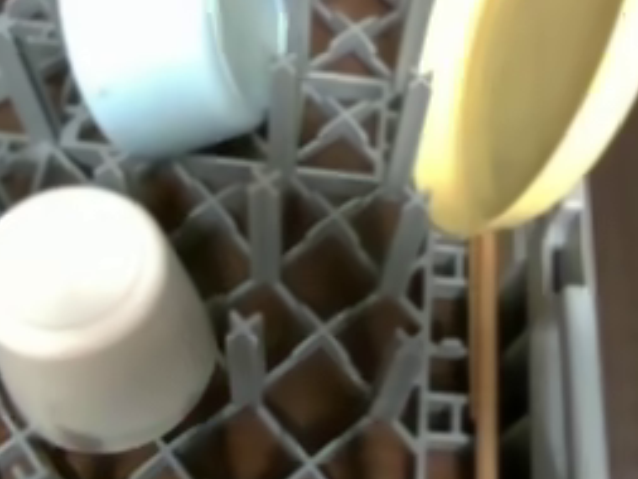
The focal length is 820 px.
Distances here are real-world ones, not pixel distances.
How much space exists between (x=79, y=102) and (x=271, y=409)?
6.95 inches

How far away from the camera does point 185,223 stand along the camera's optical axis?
36.1cm

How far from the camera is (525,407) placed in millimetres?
309

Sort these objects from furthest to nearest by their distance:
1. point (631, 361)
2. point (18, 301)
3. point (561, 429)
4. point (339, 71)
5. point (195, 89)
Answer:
point (339, 71) > point (631, 361) > point (195, 89) > point (561, 429) > point (18, 301)

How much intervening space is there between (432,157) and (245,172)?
0.09m

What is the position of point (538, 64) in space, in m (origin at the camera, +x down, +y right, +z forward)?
(-0.071, 0.089, 0.323)

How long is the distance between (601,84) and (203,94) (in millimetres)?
143

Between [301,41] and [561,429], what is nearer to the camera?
[561,429]

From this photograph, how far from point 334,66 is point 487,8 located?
0.08m

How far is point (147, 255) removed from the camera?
0.26 metres

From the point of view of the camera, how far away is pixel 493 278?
34.4 cm

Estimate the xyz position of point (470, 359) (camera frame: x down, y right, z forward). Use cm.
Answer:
(4.9, 6.3, 33.9)

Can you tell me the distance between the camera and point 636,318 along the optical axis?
369 millimetres

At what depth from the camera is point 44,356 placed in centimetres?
24.2

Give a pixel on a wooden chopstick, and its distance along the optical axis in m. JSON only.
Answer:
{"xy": [482, 371], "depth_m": 0.329}

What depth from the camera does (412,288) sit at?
364 mm

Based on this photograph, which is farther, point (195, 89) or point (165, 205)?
point (165, 205)

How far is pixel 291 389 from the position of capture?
0.35 metres
